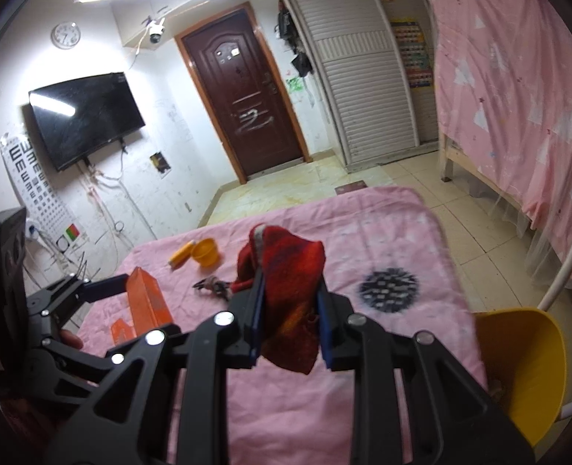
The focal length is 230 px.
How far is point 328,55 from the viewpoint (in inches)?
54.28

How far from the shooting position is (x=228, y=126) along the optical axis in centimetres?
236.4

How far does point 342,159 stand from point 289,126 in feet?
2.68

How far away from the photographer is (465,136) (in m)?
0.97

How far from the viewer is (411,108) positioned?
1579 mm

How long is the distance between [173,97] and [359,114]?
2.01 metres

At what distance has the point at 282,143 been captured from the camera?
8.215 ft

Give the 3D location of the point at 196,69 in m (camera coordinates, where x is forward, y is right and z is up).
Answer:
(1.901, -1.010, 1.801)

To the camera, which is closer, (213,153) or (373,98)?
(373,98)

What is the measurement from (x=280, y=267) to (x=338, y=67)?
6.327ft

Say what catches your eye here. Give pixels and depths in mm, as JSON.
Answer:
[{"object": "red sock", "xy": [292, 271], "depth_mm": 106}]

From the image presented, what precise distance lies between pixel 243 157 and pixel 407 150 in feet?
6.01

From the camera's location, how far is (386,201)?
0.847ft

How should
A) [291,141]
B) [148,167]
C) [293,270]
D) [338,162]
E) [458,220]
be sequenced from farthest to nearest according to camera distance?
[291,141]
[338,162]
[148,167]
[458,220]
[293,270]

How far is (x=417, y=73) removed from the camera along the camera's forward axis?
4.639 feet

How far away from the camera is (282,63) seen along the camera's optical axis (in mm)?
1883

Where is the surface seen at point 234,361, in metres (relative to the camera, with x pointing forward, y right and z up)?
(0.070, -0.018, -0.045)

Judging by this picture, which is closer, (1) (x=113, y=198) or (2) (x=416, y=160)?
(1) (x=113, y=198)
